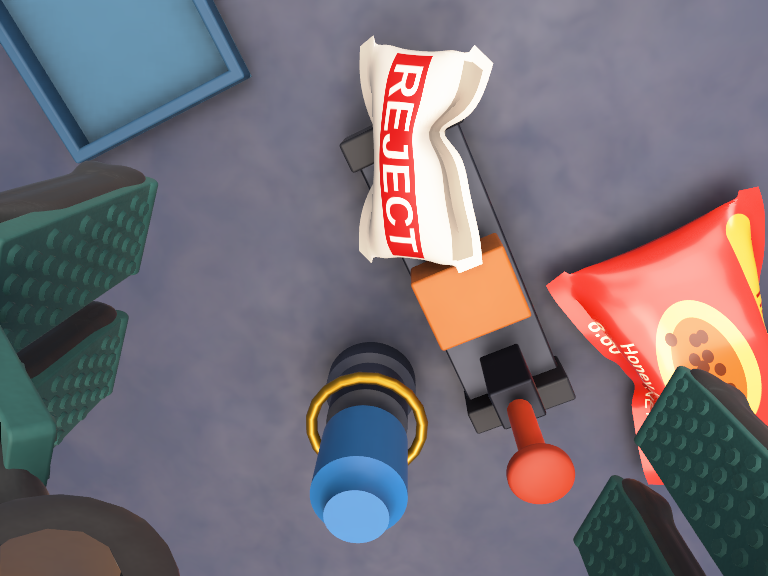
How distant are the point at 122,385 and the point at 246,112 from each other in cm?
24.0

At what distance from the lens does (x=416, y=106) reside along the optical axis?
0.310 metres

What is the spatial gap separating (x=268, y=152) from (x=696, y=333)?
0.307m

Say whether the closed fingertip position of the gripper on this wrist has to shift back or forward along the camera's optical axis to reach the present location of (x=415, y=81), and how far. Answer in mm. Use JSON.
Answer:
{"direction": "forward", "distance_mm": 182}

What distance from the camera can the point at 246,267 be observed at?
42.8 cm

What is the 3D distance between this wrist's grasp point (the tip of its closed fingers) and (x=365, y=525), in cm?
22.2

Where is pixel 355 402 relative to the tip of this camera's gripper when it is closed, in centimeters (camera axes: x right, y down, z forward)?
(-2.0, 5.7, 26.5)

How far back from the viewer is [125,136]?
1.248 feet

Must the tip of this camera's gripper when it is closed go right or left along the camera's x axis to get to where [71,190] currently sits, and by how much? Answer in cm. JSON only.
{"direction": "left", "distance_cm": 5.0}

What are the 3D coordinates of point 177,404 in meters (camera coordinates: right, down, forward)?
(-0.166, 0.094, 0.471)

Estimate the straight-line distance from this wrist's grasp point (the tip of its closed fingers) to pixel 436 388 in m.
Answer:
0.337

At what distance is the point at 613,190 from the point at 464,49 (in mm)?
138

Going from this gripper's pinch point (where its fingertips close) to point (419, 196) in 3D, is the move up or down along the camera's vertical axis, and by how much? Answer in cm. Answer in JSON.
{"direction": "up", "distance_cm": 7.0}

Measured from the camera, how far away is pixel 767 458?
0.310ft

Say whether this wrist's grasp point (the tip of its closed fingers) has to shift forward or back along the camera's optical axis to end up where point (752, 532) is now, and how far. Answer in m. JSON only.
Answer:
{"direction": "back", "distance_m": 0.036}

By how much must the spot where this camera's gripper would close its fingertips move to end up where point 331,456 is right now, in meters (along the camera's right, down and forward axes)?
(-0.030, 0.076, 0.203)

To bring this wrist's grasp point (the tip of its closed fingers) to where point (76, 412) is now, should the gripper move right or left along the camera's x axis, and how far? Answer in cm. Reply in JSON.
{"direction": "left", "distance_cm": 6.0}

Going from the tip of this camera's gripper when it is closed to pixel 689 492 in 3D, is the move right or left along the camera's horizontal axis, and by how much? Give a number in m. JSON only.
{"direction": "right", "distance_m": 0.056}

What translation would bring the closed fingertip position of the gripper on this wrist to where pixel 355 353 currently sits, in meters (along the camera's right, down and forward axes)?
(-0.022, 0.029, 0.304)

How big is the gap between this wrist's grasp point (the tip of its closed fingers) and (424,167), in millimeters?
211
